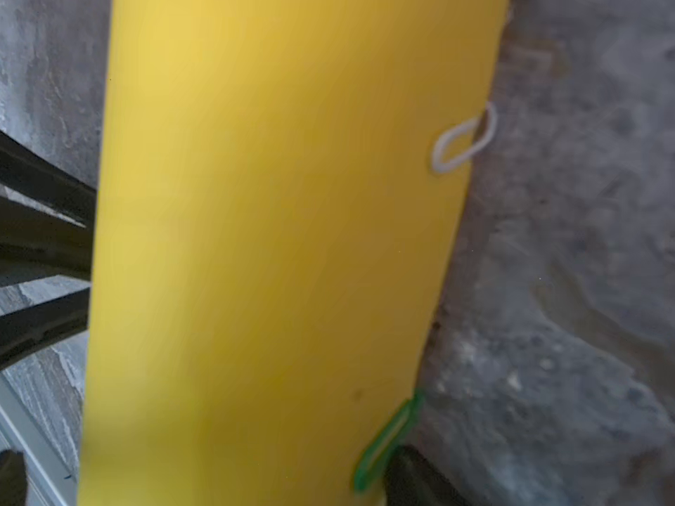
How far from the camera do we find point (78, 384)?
0.595 ft

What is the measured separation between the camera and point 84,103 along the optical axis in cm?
13.9

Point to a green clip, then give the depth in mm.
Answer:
[387,442], 100 mm

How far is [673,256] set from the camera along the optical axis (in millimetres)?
84

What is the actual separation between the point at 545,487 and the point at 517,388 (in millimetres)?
17

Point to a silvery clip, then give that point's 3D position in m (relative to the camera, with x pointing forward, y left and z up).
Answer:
(464, 146), at (0.086, -0.020, 0.017)

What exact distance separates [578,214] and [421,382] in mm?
42

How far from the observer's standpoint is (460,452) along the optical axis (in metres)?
0.108

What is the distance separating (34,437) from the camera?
222 mm

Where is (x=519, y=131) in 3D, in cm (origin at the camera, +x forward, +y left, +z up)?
(8.8, -2.9, 1.9)

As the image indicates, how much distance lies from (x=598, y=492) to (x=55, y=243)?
11.4cm

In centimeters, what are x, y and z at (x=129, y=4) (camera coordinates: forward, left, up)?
(6.5, 3.1, 3.6)

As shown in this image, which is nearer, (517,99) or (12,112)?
(517,99)

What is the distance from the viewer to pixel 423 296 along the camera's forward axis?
0.093m

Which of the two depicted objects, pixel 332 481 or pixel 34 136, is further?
pixel 34 136

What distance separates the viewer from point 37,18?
0.141 m

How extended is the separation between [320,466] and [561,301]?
48 millimetres

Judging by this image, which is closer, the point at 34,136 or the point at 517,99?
the point at 517,99

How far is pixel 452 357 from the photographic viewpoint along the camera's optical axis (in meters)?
0.103
